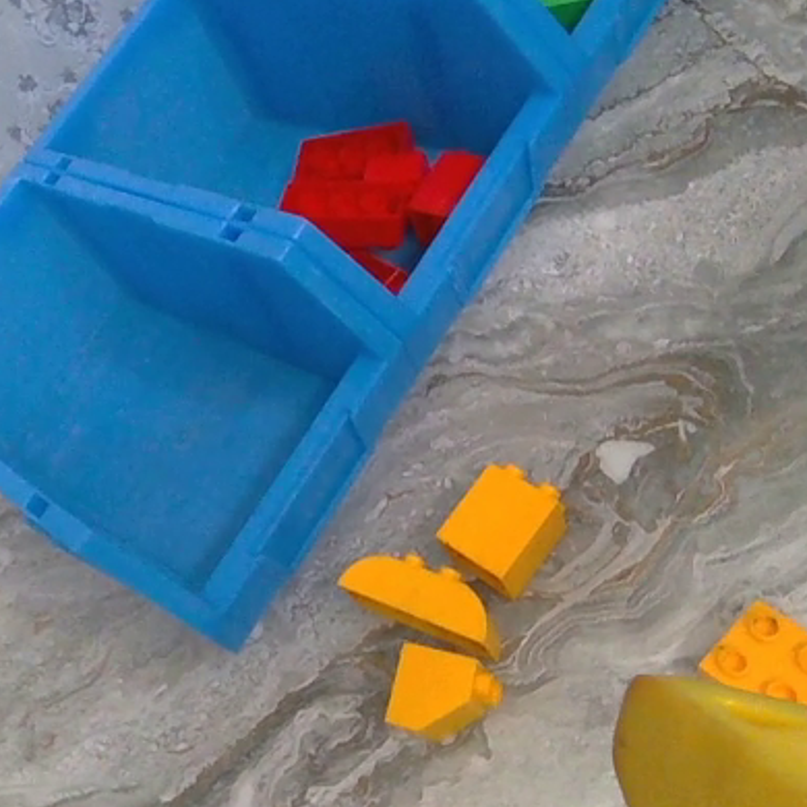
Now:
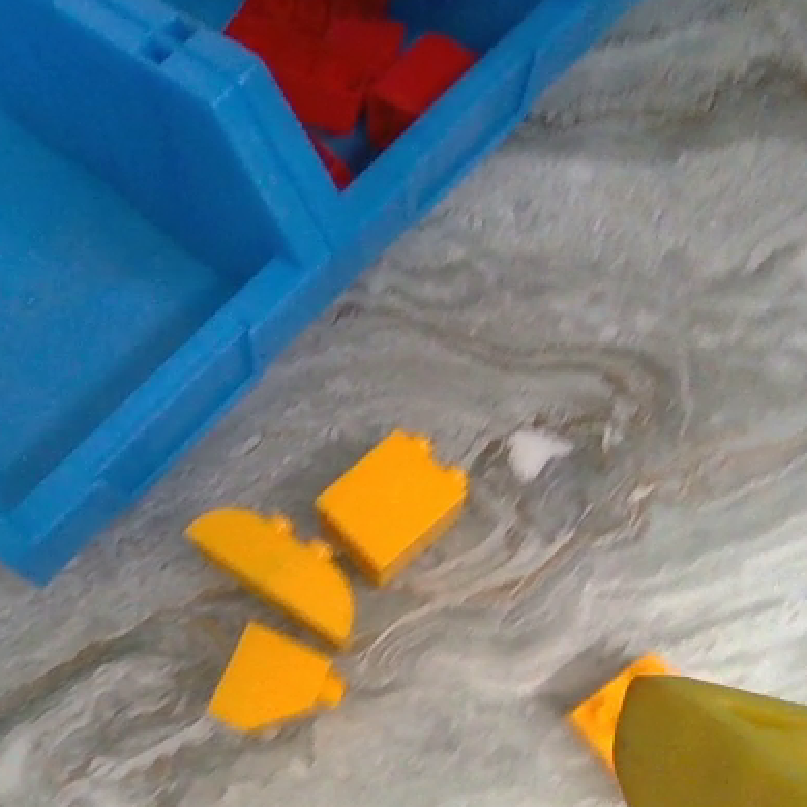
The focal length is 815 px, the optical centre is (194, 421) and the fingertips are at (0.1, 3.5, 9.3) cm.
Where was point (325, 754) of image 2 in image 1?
[500, 747]
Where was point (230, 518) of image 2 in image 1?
[372, 563]
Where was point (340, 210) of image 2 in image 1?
[398, 307]
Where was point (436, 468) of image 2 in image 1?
[528, 486]
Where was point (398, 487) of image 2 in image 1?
[500, 509]
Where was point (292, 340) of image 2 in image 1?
[392, 415]
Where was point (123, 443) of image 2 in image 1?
[273, 523]
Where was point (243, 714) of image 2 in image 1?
[414, 719]
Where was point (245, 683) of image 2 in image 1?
[410, 694]
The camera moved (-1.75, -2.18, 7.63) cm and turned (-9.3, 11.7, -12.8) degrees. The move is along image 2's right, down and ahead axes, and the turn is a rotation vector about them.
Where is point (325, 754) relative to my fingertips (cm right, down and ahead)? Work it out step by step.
Match in image 1: (500, 747)
Lens distortion: small
Without the rotation = (500, 747) rotated by (9.3, -11.7, 12.8) degrees = (255, 627)
Parallax in y = 627 - 754 = -127 px
Pixels from centre = 627 - 421 = 206 px
Depth = (focal length * move down - pixels from centre * move ahead) / parallax = (815 * (-2.18) - 206 * 7.63) / (-127) = (-1776.7 - 1571.78) / (-127) = -3348.48 / (-127) = 26.4 cm
Right of the camera = (x - centre x) * depth / focal length = (325 - 194) * 26.4 / 815 = 4.2 cm
Down from the camera = (y - centre y) * depth / focal length = (754 - 421) * 26.4 / 815 = 10.8 cm
Offset = (right, down, depth) - fingertips = (4.2, 10.8, 26.4) - (0.1, 3.5, 9.3) = (4.1, 7.3, 17.1) cm
Between the fingers? no
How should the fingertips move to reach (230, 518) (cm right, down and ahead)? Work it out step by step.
Match in image 1: (372, 563)
Lens distortion: small
Without the rotation = (372, 563) rotated by (9.3, -11.7, 12.8) degrees = (182, 445)
Parallax in y = 445 - 518 = -73 px
Pixels from centre = 445 - 421 = 24 px
Depth = (focal length * move down - pixels from centre * move ahead) / parallax = (815 * (-2.18) - 24 * 7.63) / (-73) = (-1776.7 - 183.12) / (-73) = -1959.82 / (-73) = 26.8 cm
Right of the camera = (x - centre x) * depth / focal length = (230 - 194) * 26.8 / 815 = 1.2 cm
Down from the camera = (y - centre y) * depth / focal length = (518 - 421) * 26.8 / 815 = 3.2 cm
Offset = (right, down, depth) - fingertips = (1.2, 3.2, 26.8) - (0.1, 3.5, 9.3) = (1.1, -0.3, 17.5) cm
Between the fingers? no
